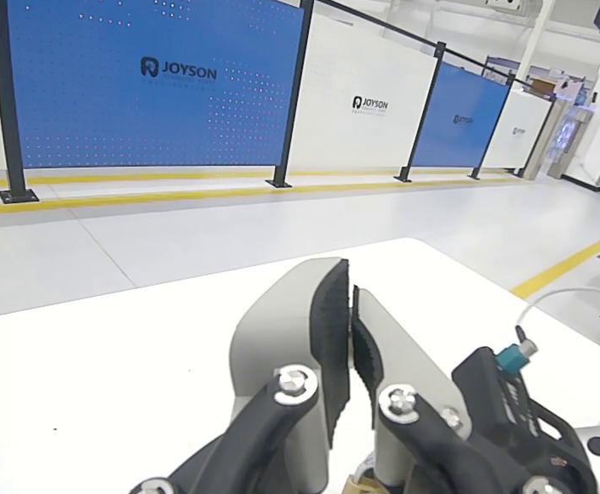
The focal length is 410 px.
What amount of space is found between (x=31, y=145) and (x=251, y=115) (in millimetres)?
1126

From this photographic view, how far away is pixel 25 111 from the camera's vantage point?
6.242 feet

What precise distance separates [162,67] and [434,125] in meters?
2.491

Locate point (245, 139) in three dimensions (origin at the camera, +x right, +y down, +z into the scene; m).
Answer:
(-0.321, -0.645, 2.616)

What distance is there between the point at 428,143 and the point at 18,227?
10.641 ft

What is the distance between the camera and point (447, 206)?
3.247 meters

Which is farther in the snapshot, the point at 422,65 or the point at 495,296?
the point at 422,65

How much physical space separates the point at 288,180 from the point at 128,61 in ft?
3.929

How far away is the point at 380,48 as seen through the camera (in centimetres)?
296.9

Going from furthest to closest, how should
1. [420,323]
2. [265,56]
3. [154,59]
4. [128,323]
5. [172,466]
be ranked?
[265,56] > [154,59] > [420,323] > [128,323] > [172,466]

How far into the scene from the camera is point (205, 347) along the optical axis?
440 millimetres

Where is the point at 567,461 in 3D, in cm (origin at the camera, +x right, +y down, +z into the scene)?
(15.2, 12.2, 19.9)

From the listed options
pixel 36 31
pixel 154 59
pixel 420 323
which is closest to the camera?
pixel 420 323

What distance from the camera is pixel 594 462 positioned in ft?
0.697

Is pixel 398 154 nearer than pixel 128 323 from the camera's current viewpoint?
No

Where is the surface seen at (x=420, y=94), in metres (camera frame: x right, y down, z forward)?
(1.008, -1.277, 3.440)

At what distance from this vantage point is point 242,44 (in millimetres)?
2356

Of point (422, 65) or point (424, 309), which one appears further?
point (422, 65)

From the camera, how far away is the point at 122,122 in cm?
216.3

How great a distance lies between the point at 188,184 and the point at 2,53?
96.7 cm

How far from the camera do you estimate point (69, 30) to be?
187.4cm

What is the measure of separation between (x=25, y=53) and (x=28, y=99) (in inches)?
6.91

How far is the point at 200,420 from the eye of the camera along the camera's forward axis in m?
0.357
